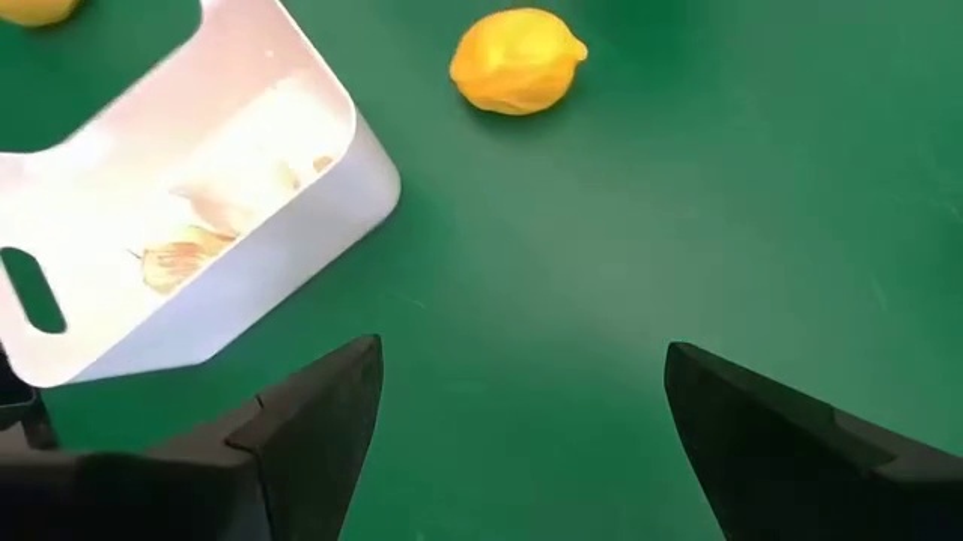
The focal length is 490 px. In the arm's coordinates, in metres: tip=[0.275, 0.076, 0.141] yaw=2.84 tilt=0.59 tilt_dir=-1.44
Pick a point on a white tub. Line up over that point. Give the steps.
White tub: pixel (238, 107)
Spot straight below the gripper: (582, 355)
Offset right in the image ≈ -0.209 m
Offset up in the image ≈ 0.154 m
Image right, in the arm's axes = (cos(yaw), sin(yaw)) = (cos(2.84), sin(2.84)) = (-0.955, 0.297)
Image up, in the arm's axes = (-sin(yaw), cos(yaw)) = (-0.297, -0.955)
Move = offset right * image right + offset up * image up = -0.209 * (-0.955, 0.297) + 0.154 * (-0.297, -0.955) = (0.154, -0.209) m
Target = tip + move = (0.275, 0.076) + (0.154, -0.209) = (0.429, -0.133) m
Length of the move = sqrt(0.154^2 + (-0.209)^2) = 0.260 m
Lined up already (within 0.02 m)? 0.260 >= 0.02, so no
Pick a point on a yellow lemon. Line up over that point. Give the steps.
Yellow lemon: pixel (519, 53)
Spot straight below the gripper: (582, 355)
Offset right in the image ≈ -0.023 m
Offset up in the image ≈ 0.146 m
Image right, in the arm's axes = (cos(yaw), sin(yaw)) = (cos(2.84), sin(2.84)) = (-0.955, 0.297)
Image up, in the arm's axes = (-sin(yaw), cos(yaw)) = (-0.297, -0.955)
Move = offset right * image right + offset up * image up = -0.023 * (-0.955, 0.297) + 0.146 * (-0.297, -0.955) = (-0.021, -0.146) m
Target = tip + move = (0.275, 0.076) + (-0.021, -0.146) = (0.254, -0.070) m
Length of the move = sqrt((-0.021)^2 + (-0.146)^2) = 0.148 m
Lined up already (within 0.02 m)? 0.148 >= 0.02, so no
